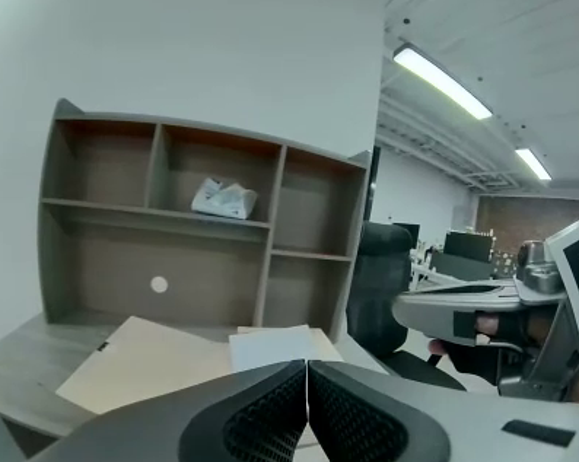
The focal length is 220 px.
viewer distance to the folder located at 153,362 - 0.377 m
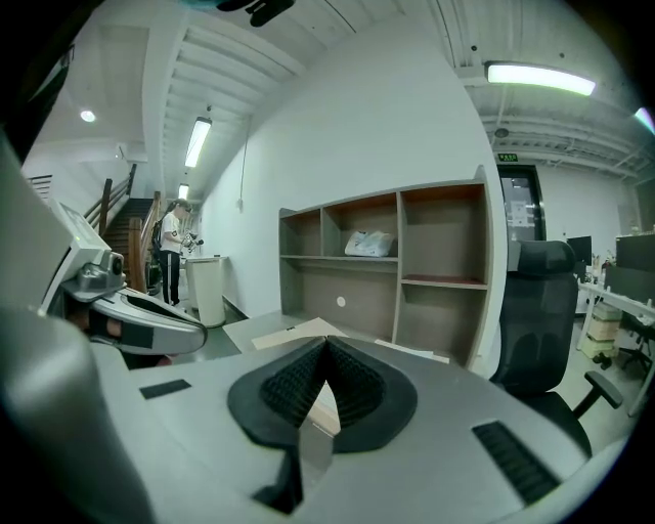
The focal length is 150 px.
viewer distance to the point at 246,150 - 1.502 m
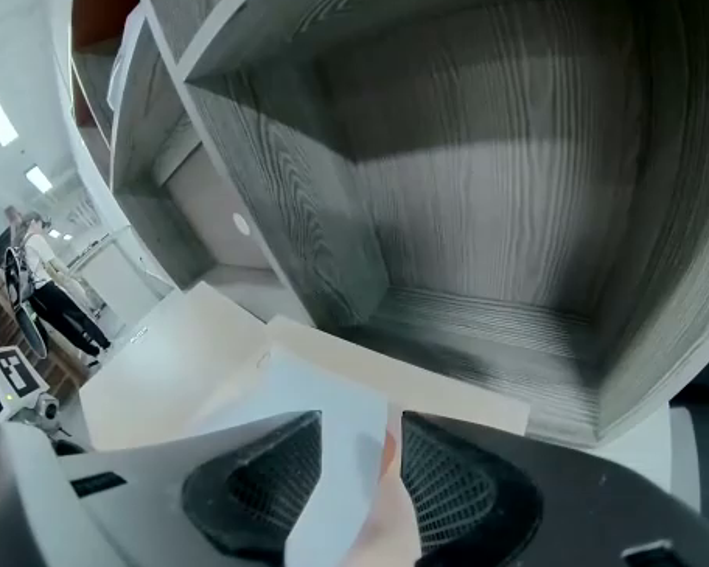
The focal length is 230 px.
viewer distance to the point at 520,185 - 0.160 m
